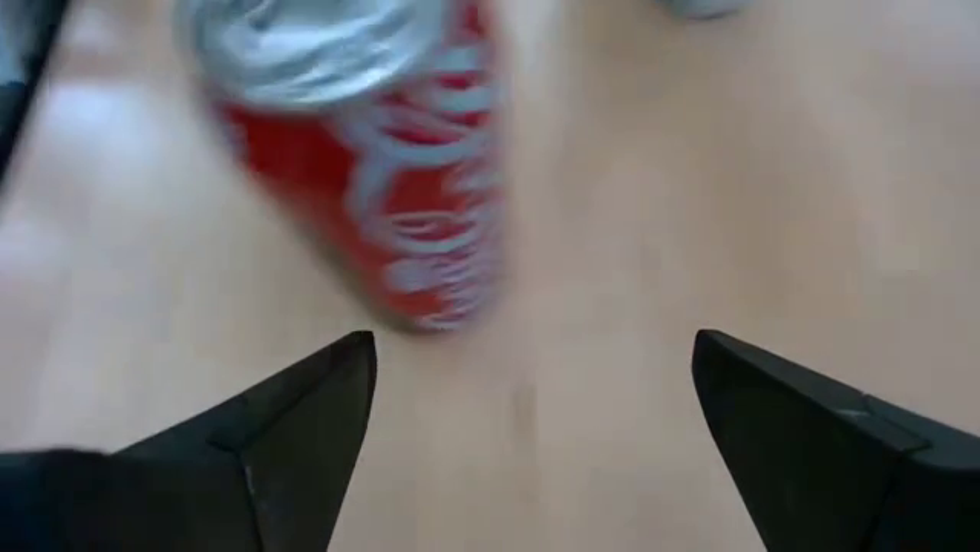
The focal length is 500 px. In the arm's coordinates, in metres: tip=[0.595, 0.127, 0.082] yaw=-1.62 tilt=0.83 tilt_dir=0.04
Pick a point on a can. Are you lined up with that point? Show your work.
Can: pixel (383, 169)
Going straight down, the gripper lands at: (536, 424)
Gap right in the picture: about -0.030 m
Gap up in the picture: about 0.034 m
Picture right, in the arm's axes = (cos(yaw), sin(yaw)) = (cos(-1.62), sin(-1.62)) = (-0.049, -0.999)
Picture up, in the arm's axes = (-sin(yaw), cos(yaw)) = (0.999, -0.049)
Move = gap right * picture right + gap up * picture up = -0.030 * (-0.049, -0.999) + 0.034 * (0.999, -0.049) = (0.035, 0.028) m
Goal = tip + move = (0.595, 0.127) + (0.035, 0.028) = (0.630, 0.155) m
Length of the move = sqrt(0.035^2 + 0.028^2) = 0.045 m
Lined up (within 0.02 m)? 0.045 >= 0.02, so no
